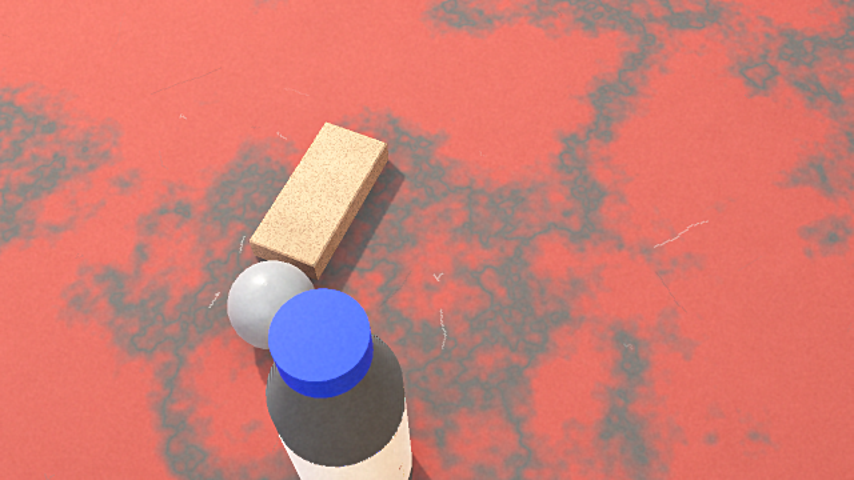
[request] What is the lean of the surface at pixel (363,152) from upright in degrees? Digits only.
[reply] 90
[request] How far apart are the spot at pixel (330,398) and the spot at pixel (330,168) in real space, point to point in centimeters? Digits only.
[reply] 19.4
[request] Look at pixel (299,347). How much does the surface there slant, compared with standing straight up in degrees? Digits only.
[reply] 90
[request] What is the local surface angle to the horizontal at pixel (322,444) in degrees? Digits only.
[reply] 70
